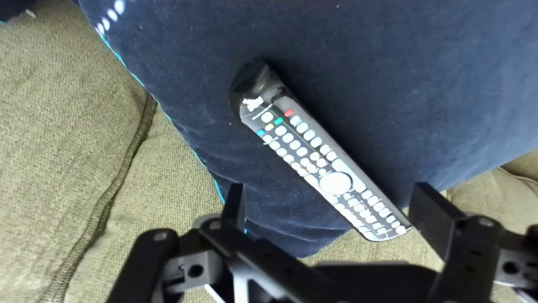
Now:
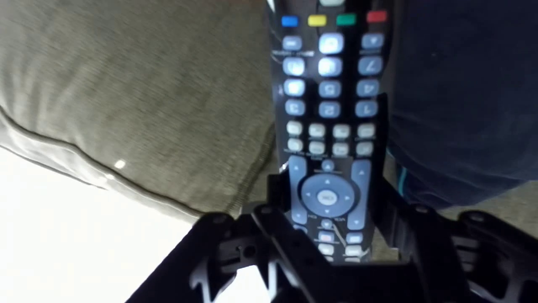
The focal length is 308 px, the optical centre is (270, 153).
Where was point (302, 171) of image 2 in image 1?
moved
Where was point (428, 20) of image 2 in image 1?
[210, 90]
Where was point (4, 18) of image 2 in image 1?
out of view
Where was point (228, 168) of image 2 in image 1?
[31, 256]
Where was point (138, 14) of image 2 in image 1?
out of view
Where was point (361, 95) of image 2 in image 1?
moved
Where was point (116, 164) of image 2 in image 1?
out of view
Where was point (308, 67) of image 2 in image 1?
moved
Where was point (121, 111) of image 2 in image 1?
out of view
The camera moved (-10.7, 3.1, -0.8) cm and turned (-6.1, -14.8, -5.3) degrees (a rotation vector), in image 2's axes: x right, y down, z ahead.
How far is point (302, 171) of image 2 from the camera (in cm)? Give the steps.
Match in image 1: it moved, so can't triangulate
Depth by eye ≈ 13.9 cm
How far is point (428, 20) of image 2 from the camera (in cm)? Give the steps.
Match in image 1: (210, 90)
Lens distortion: small
Corrected for the turn = (210, 90) rotated by (6.1, 14.8, 5.3) degrees = (297, 54)
Disparity in x = 297 − 428 = -131 px
Pixels from centre = 297 − 270 = 27 px
Depth = (focal length × move right − pixels from centre × move ahead) / disparity = (308 × (-10.7) − 27 × (-0.8)) / (-131) = (-3295.6 − (-21.6)) / (-131) = -3274 / (-131) = 25.0 cm
